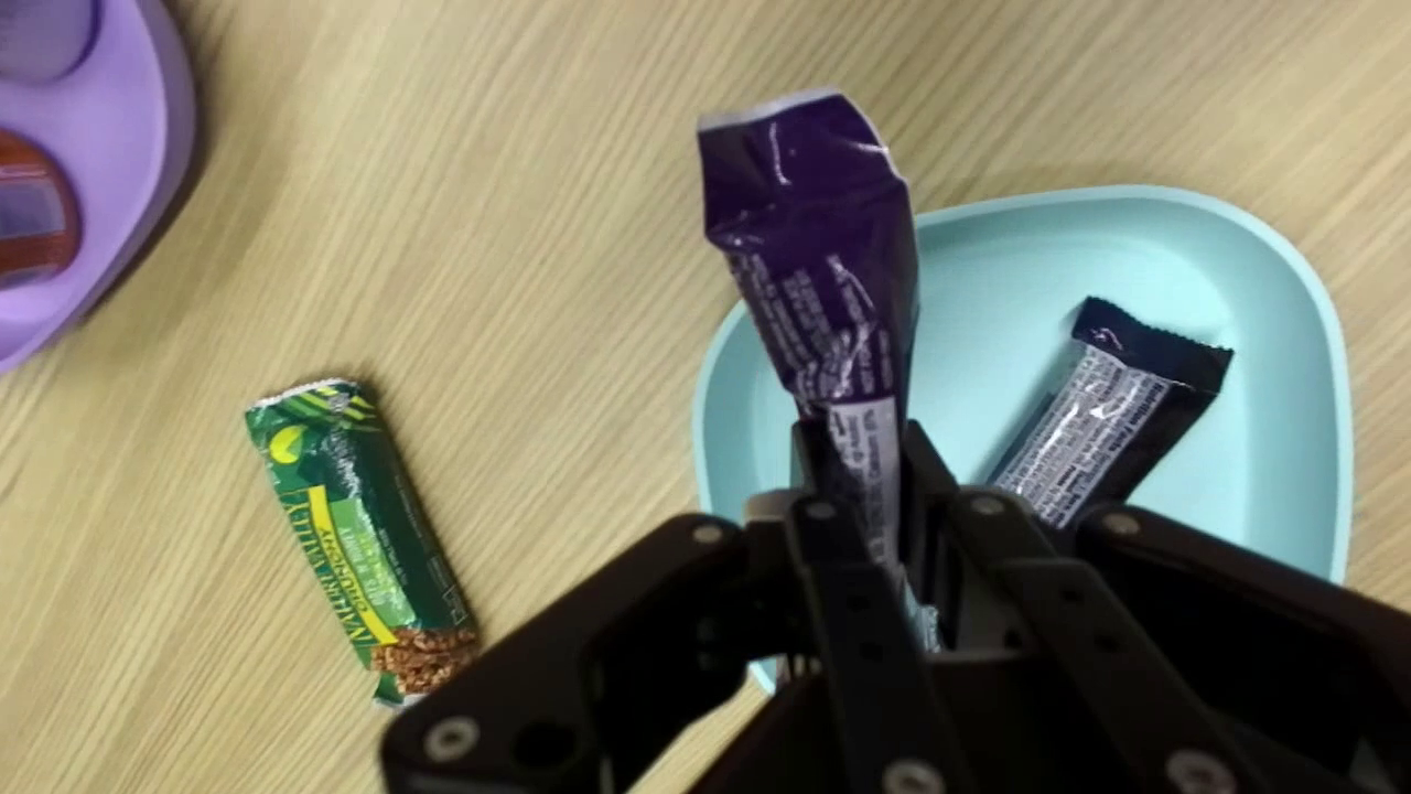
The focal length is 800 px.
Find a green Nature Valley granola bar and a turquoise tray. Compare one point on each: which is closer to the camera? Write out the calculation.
Green Nature Valley granola bar: at (321, 437), depth: about 28.3 cm
Turquoise tray: at (1159, 249), depth: about 24.1 cm
Comparison: 24.1 < 28.3
Closer: turquoise tray
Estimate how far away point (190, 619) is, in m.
0.348
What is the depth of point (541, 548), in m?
0.311
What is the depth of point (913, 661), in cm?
8.5
